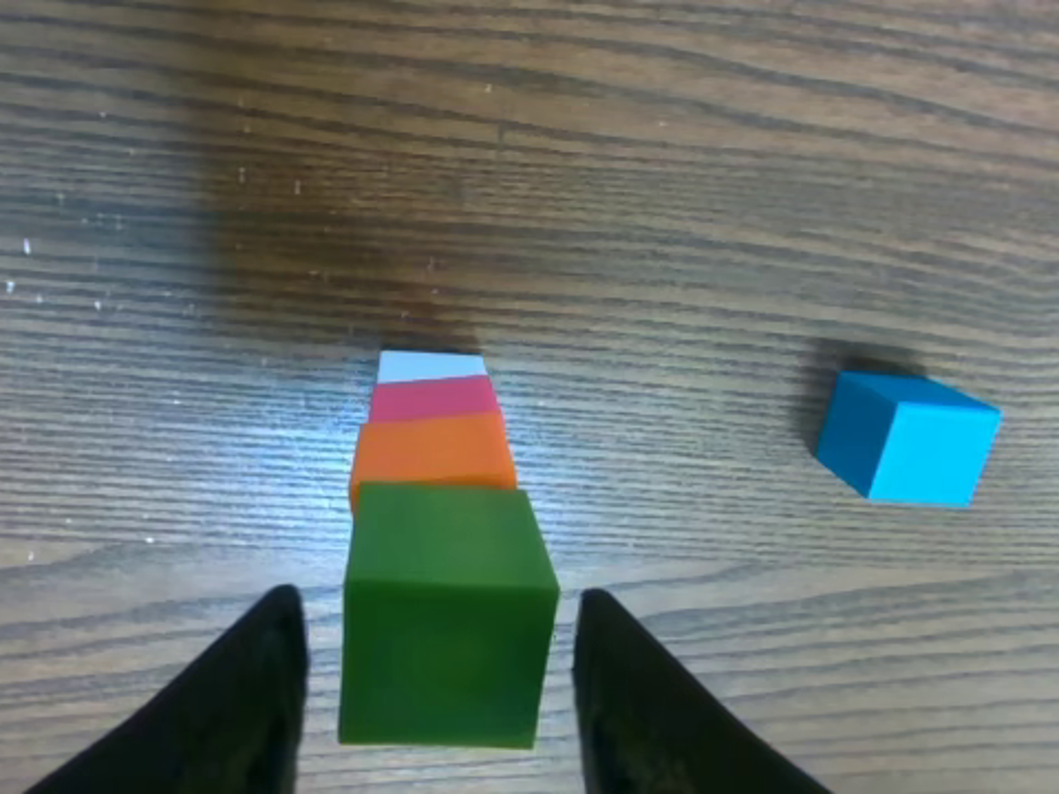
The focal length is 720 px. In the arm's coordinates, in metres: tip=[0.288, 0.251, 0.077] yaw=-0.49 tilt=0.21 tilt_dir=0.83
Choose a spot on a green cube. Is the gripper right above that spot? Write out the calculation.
Green cube: pixel (446, 618)
Spot straight below the gripper: (446, 626)
Offset right in the picture ≈ -0.001 m
Offset up in the picture ≈ 0.010 m
Picture right, in the arm's axes = (cos(yaw), sin(yaw)) = (cos(-0.49), sin(-0.49)) = (0.882, -0.471)
Picture up, in the arm's axes = (-sin(yaw), cos(yaw)) = (0.471, 0.882)
Move = offset right × picture right + offset up × picture up = -0.001 × (0.882, -0.471) + 0.010 × (0.471, 0.882) = (0.004, 0.009) m
New position = tip + move = (0.288, 0.251) + (0.004, 0.009) = (0.292, 0.260) m
Length of the move = √(0.004² + 0.009²) = 0.010 m
Lined up (within 0.02 m)? 0.010 < 0.02, so yes
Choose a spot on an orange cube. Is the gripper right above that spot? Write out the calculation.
Orange cube: pixel (431, 451)
Spot straight below the gripper: (446, 626)
Offset right in the picture ≈ -0.001 m
Offset up in the picture ≈ 0.017 m
Picture right, in the arm's axes = (cos(yaw), sin(yaw)) = (cos(-0.49), sin(-0.49)) = (0.882, -0.471)
Picture up, in the arm's axes = (-sin(yaw), cos(yaw)) = (0.471, 0.882)
Move = offset right × picture right + offset up × picture up = -0.001 × (0.882, -0.471) + 0.017 × (0.471, 0.882) = (0.007, 0.015) m
New position = tip + move = (0.288, 0.251) + (0.007, 0.015) = (0.295, 0.266) m
Length of the move = √(0.007² + 0.015²) = 0.017 m
Lined up (within 0.02 m)? 0.017 < 0.02, so yes
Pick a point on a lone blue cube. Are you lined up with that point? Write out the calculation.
Lone blue cube: pixel (907, 433)
Spot straight below the gripper: (446, 626)
Offset right in the picture ≈ 0.112 m
Offset up in the picture ≈ 0.005 m
Picture right, in the arm's axes = (cos(yaw), sin(yaw)) = (cos(-0.49), sin(-0.49)) = (0.882, -0.471)
Picture up, in the arm's axes = (-sin(yaw), cos(yaw)) = (0.471, 0.882)
Move = offset right × picture right + offset up × picture up = 0.112 × (0.882, -0.471) + 0.005 × (0.471, 0.882) = (0.101, -0.048) m
New position = tip + move = (0.288, 0.251) + (0.101, -0.048) = (0.389, 0.203) m
Length of the move = √(0.101² + (-0.048)²) = 0.112 m
Lined up (within 0.02 m)? 0.112 ≥ 0.02, so no
